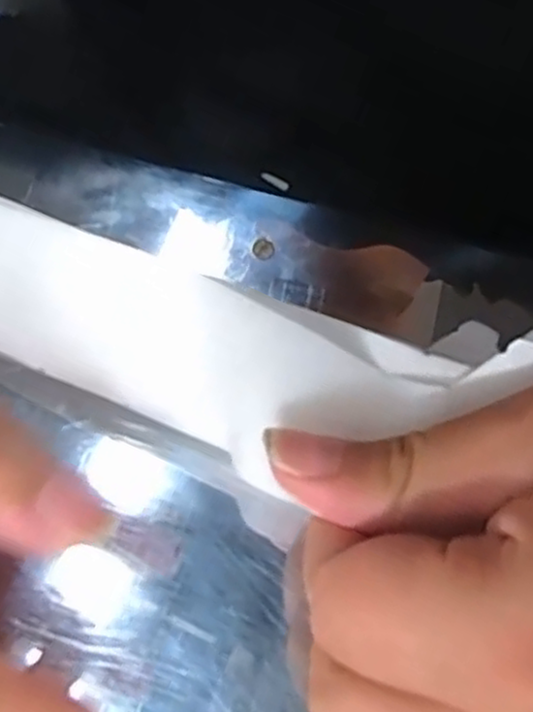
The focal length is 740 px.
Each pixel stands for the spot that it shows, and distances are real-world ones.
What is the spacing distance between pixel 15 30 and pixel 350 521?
16.96 inches

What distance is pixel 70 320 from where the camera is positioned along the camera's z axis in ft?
0.649

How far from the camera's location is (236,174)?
0.401 m

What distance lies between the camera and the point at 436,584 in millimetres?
131

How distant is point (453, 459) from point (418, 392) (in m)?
0.028

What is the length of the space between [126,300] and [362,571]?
3.78 inches

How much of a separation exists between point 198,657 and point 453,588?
110 mm

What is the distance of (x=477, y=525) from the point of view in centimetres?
15.2

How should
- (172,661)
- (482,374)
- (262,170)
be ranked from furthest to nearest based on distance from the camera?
(262,170)
(172,661)
(482,374)

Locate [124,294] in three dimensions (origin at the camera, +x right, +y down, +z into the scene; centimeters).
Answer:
(-3.8, -1.7, 19.7)

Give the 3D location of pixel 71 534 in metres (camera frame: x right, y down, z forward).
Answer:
(-0.040, 0.036, 0.151)

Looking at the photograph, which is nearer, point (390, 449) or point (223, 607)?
point (390, 449)

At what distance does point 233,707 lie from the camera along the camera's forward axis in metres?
0.211

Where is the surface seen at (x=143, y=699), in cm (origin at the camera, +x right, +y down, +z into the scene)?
(-3.4, 9.6, 21.0)

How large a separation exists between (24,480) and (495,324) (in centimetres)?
28.4

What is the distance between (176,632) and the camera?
0.217m

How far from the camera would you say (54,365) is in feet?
0.638

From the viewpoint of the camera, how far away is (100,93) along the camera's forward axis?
0.368 metres

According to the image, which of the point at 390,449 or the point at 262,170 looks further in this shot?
the point at 262,170

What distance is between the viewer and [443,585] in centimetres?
13.0

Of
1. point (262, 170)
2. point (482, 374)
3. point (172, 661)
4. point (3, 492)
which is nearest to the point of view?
point (3, 492)

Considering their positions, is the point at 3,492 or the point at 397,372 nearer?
the point at 3,492

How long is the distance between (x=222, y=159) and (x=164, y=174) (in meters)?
0.143
